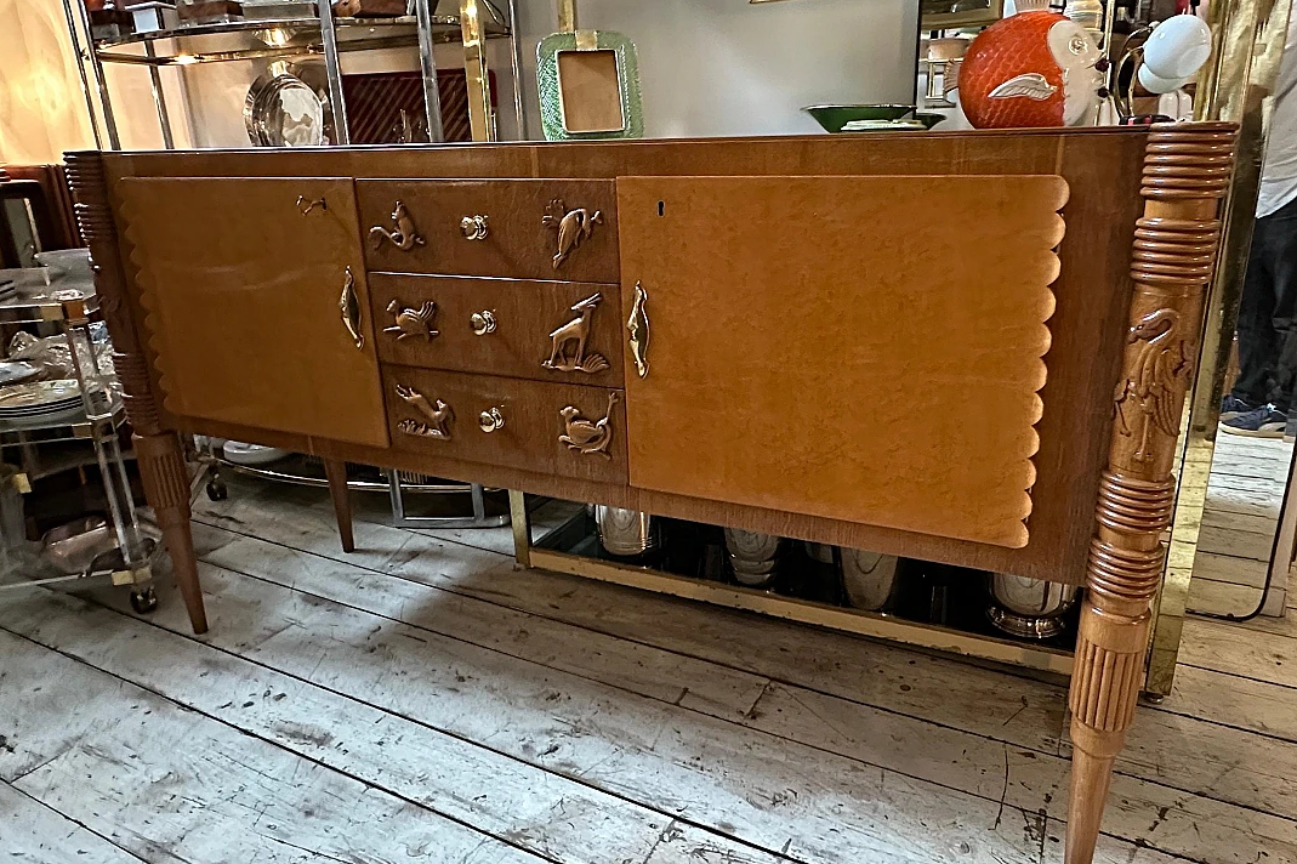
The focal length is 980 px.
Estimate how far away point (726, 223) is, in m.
1.493
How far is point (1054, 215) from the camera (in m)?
1.315
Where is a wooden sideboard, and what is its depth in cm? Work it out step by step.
Pixel: (701, 339)
Opposite edges: (96, 265), (1185, 386)
Apparent span = sqrt((1185 - 96)**2 + (386 - 265)**2) = 1096 px
Actual span ~ 173.6 cm
Depth = focal length * actual span / apparent span = 980 * 173.6 / 1096 = 155.2 cm
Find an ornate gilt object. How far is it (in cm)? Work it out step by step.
Pixel: (640, 330)
Opposite edges: (640, 282), (640, 376)
Apparent span = 376 - 282 = 94 px
Actual span ~ 15.5 cm
Depth = focal length * actual span / apparent span = 980 * 15.5 / 94 = 161.6 cm
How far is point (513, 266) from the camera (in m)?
1.682
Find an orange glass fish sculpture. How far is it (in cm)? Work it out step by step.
Pixel: (1030, 69)
Opposite edges: (962, 109), (1094, 33)
Apparent span = sqrt((1094 - 962)**2 + (109 - 33)**2) = 152 px
Actual span ~ 22.7 cm
Depth = focal length * actual span / apparent span = 980 * 22.7 / 152 = 146.4 cm
